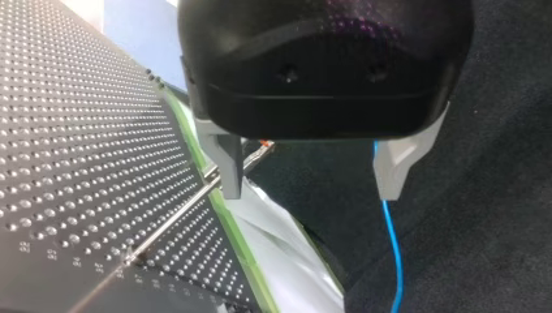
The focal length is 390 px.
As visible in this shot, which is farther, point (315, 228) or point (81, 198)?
point (315, 228)

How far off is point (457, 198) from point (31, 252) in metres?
0.739

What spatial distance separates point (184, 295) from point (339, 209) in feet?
2.385

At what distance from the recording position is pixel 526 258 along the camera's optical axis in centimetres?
67.0

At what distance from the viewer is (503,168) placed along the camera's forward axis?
75.6cm

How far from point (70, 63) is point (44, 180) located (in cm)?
30.5

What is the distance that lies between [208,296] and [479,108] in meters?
0.748

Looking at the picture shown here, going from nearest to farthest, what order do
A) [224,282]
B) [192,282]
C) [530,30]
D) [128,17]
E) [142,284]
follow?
[142,284], [192,282], [224,282], [530,30], [128,17]

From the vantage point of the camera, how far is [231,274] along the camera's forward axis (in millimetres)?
499

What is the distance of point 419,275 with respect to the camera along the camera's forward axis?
76.0 cm

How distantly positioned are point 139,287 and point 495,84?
2.810 feet

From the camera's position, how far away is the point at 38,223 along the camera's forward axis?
0.301 meters

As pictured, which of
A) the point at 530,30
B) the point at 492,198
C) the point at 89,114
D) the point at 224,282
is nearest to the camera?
the point at 224,282

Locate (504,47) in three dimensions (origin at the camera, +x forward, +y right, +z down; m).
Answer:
(0.907, 0.512, -0.277)

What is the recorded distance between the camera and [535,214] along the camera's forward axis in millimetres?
691

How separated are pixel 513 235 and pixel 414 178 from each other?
0.267m

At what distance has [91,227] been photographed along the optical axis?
1.153ft

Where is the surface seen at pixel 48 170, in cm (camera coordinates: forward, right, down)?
(35.8, -20.9, 0.1)

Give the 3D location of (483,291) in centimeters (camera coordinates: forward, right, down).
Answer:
(68.2, 34.9, 21.0)

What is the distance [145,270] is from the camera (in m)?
0.364

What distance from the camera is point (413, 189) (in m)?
0.912

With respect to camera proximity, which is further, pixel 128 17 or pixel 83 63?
pixel 128 17

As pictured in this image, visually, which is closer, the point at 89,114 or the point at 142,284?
the point at 142,284
